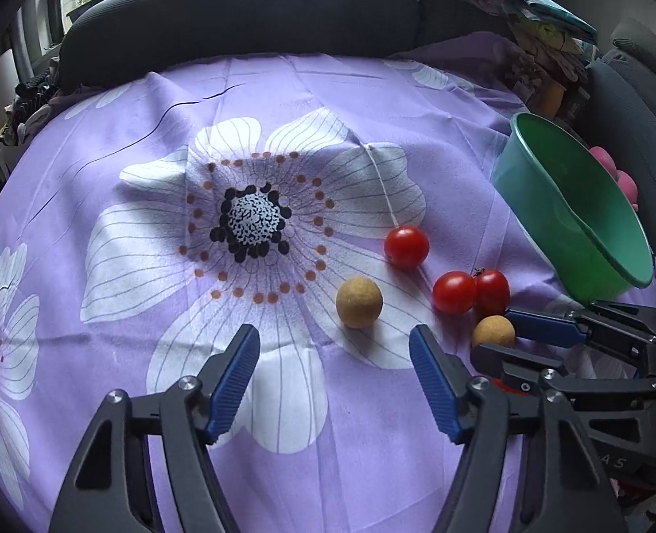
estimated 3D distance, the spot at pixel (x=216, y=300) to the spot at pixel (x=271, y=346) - 4.0 cm
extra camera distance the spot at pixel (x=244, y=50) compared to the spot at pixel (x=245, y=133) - 15.6 cm
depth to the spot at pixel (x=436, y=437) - 11.6 cm
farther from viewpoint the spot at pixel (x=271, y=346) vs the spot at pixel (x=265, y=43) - the spot at pixel (x=265, y=43)
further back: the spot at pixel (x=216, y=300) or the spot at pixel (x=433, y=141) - the spot at pixel (x=433, y=141)
